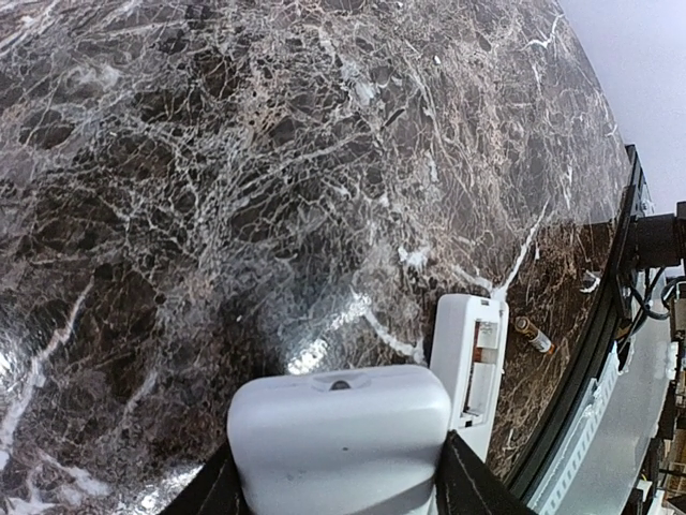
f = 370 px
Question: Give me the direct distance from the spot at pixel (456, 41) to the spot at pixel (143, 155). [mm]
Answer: 198

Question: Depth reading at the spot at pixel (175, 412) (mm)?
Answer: 109

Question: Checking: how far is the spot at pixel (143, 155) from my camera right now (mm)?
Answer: 109

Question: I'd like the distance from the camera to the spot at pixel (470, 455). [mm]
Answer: 75

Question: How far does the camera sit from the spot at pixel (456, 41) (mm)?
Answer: 199

